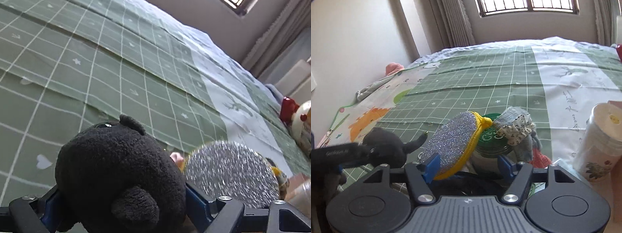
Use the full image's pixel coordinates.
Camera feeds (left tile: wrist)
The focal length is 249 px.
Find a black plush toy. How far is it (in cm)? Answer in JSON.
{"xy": [122, 176], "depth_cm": 10.4}
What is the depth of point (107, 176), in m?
0.104
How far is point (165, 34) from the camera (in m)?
0.762
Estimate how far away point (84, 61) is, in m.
0.371
